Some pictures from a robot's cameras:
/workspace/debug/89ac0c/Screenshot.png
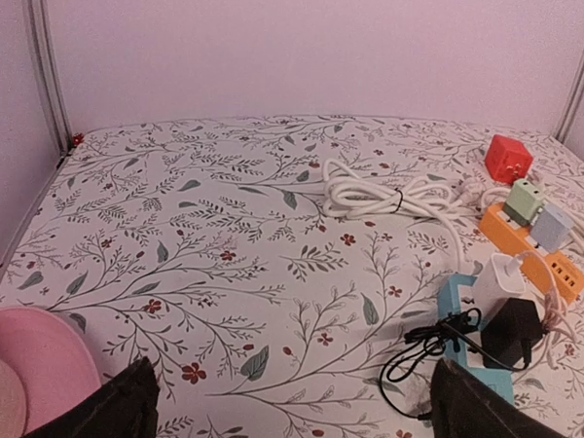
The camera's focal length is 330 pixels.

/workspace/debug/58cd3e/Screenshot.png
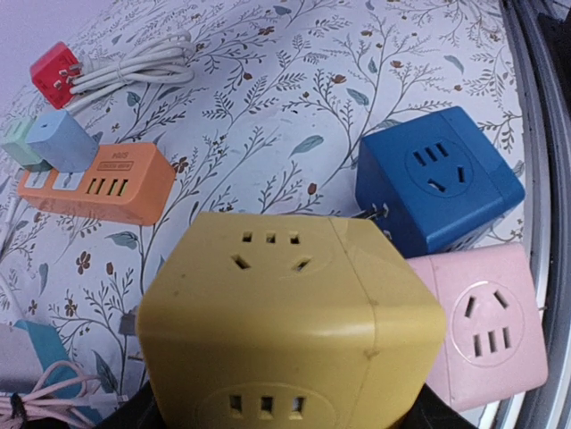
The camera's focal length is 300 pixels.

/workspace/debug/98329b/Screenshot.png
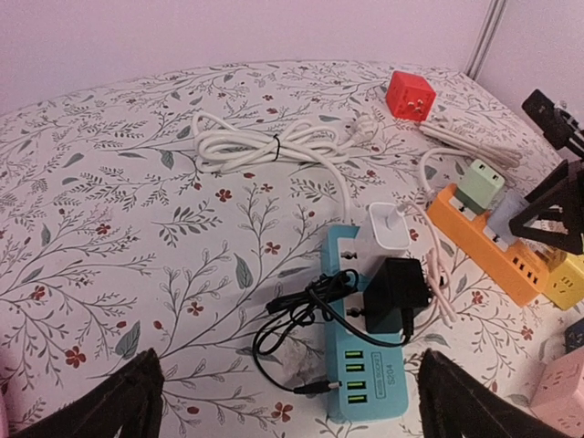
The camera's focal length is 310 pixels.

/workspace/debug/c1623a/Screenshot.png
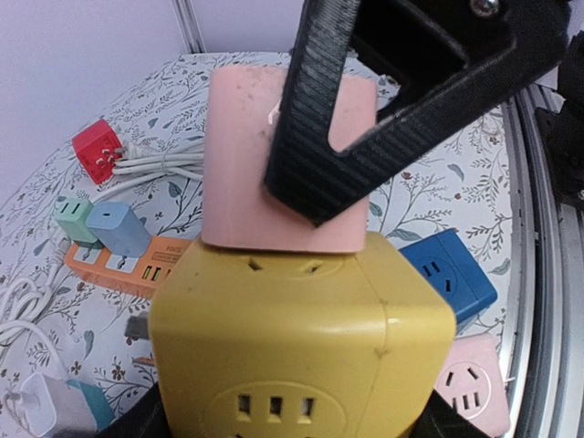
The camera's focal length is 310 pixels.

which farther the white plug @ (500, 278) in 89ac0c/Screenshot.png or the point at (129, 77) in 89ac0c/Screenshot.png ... the point at (129, 77) in 89ac0c/Screenshot.png
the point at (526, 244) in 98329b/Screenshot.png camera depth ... 0.30 m
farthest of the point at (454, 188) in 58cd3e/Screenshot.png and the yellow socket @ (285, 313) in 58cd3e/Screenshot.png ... the point at (454, 188) in 58cd3e/Screenshot.png
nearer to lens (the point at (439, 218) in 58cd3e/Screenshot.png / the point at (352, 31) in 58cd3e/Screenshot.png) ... the point at (439, 218) in 58cd3e/Screenshot.png
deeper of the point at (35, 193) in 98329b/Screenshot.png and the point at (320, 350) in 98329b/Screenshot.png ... the point at (35, 193) in 98329b/Screenshot.png
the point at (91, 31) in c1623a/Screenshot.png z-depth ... 0.45 m
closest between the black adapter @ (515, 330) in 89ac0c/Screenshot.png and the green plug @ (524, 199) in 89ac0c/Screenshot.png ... the black adapter
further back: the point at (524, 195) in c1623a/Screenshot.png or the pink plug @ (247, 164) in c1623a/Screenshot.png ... the point at (524, 195) in c1623a/Screenshot.png
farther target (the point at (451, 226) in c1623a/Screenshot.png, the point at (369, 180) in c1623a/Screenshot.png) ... the point at (451, 226) in c1623a/Screenshot.png
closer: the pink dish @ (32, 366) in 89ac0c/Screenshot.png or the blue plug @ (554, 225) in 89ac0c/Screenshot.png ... the pink dish
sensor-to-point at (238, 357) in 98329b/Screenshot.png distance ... 0.21 m
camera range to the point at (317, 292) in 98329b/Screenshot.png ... 0.20 m
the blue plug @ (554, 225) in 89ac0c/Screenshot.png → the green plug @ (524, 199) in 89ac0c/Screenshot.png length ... 0.05 m
